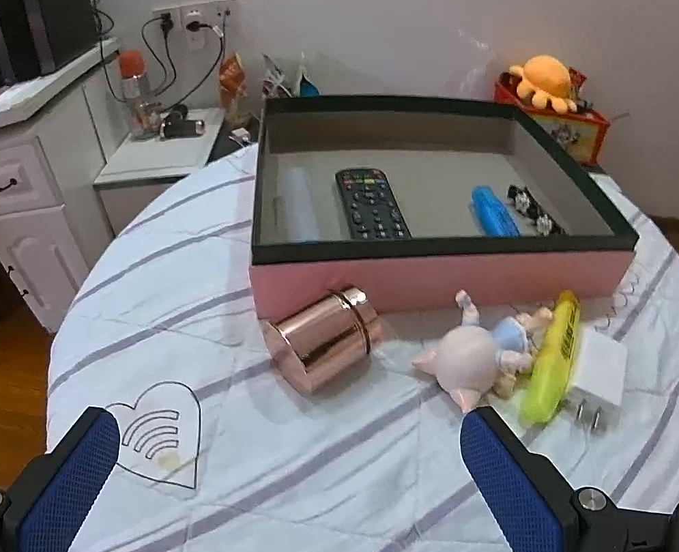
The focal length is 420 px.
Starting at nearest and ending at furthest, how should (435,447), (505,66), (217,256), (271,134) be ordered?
(435,447)
(217,256)
(271,134)
(505,66)

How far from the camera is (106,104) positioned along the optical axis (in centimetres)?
94.8

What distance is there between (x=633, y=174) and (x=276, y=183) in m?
1.676

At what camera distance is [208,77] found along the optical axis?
1097mm

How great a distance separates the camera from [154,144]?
1.012 m

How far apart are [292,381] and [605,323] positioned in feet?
0.763

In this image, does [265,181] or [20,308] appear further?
[20,308]

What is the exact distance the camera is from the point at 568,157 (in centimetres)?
33.6

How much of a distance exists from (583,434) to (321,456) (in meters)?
0.157

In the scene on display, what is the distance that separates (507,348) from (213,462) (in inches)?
6.88

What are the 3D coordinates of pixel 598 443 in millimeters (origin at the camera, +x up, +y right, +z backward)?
(-97, 159, -202)

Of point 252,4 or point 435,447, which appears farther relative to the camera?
point 252,4

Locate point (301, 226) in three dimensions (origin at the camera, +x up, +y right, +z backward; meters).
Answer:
(0.035, -0.026, -0.292)

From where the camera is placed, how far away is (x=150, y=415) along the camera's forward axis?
207 mm

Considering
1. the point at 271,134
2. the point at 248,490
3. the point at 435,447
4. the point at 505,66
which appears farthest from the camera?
the point at 505,66

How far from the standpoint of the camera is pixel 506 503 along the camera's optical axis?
83mm

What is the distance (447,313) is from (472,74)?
1036 mm

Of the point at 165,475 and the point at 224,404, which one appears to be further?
the point at 224,404

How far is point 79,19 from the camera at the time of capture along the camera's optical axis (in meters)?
0.790

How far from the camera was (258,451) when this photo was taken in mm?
199

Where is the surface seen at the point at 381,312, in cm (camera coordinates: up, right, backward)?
(-2.3, 2.7, -27.2)

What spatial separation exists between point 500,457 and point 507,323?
166 mm

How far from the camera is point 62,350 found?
9.29 inches
